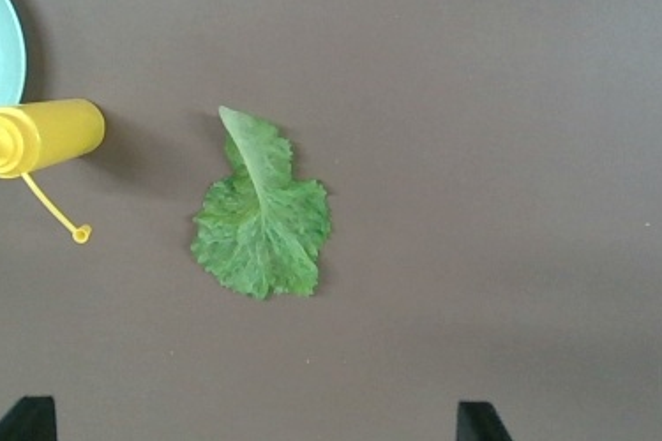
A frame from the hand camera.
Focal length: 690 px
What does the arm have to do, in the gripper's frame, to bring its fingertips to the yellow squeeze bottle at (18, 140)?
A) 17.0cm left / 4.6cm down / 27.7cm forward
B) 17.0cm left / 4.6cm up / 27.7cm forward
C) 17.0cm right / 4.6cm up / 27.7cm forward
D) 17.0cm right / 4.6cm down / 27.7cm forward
B

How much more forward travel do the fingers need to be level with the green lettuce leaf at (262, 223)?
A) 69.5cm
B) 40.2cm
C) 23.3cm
B

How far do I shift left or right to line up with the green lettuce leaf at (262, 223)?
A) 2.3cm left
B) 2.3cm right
A

